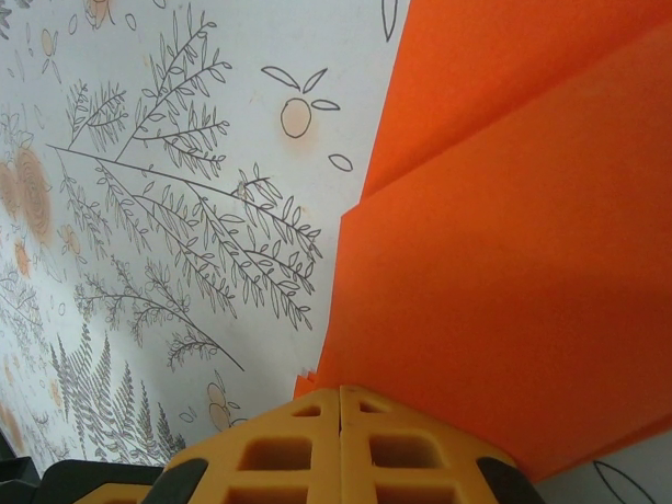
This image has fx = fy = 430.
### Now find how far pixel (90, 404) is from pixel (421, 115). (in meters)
They're about 0.223 m apart.

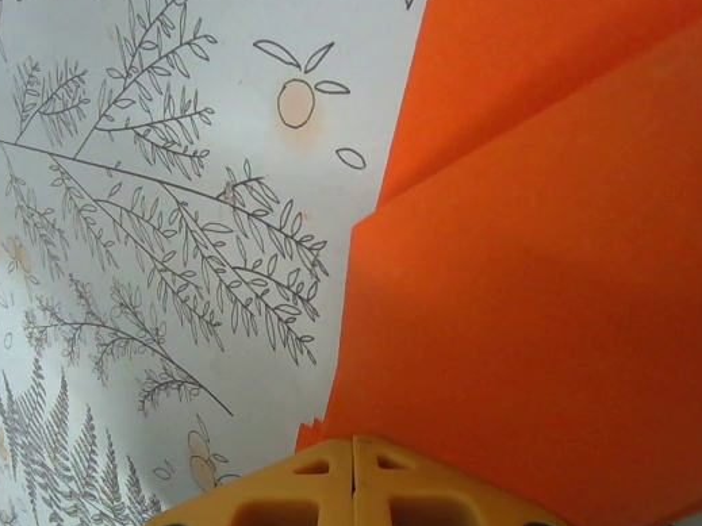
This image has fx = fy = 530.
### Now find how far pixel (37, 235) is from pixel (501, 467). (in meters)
They're about 0.161 m apart.

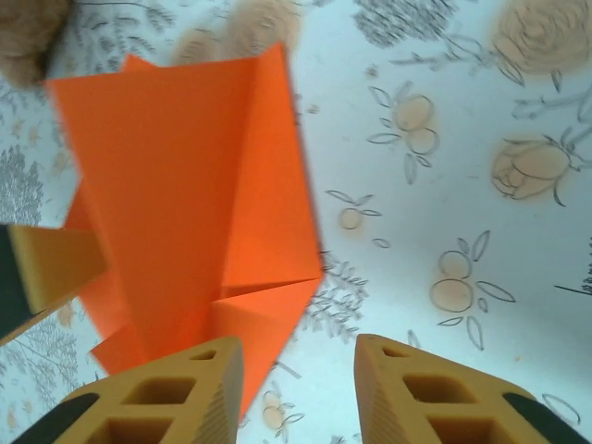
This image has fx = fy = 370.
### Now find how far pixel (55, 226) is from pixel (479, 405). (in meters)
They're about 0.286 m apart.

